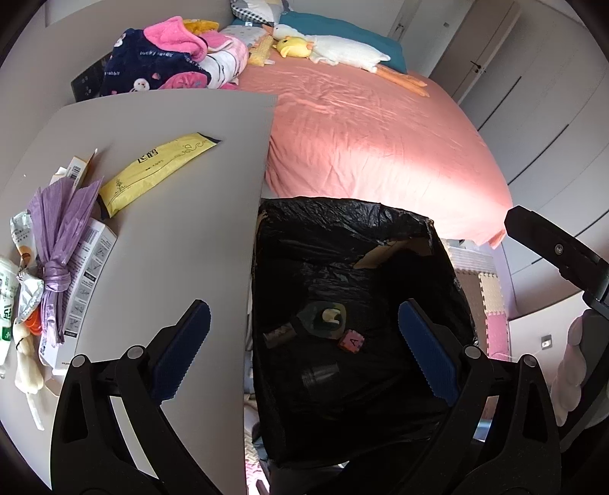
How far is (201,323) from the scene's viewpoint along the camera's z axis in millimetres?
97

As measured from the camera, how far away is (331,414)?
1.209 ft

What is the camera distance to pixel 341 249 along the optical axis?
452 millimetres

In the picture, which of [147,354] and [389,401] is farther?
[389,401]

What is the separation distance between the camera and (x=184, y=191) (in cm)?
20.9

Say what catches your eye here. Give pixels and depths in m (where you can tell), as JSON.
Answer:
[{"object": "bench", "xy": [183, 236], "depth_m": 0.190}, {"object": "clear plastic cup", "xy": [319, 374]}, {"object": "yellow sachet", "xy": [155, 167], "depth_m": 0.190}, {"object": "knotted purple bag", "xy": [57, 243]}, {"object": "white printed carton", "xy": [85, 273]}, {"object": "small pink block", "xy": [352, 340], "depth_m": 0.438}]

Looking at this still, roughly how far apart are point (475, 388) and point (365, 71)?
5.421 feet

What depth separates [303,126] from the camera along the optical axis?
29.07 inches

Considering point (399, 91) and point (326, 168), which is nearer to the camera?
point (326, 168)

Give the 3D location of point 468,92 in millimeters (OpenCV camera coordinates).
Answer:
(1835, -1695, 1748)

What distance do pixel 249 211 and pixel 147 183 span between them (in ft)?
0.364

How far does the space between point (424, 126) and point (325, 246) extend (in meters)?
1.017

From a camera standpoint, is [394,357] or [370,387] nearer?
[370,387]

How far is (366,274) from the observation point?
21.14 inches

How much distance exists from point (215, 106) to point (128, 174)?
0.168 metres

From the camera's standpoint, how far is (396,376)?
42.8 cm

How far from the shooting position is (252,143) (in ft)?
0.849

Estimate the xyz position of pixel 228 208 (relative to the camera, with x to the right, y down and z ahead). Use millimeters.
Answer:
(-74, -33, 214)
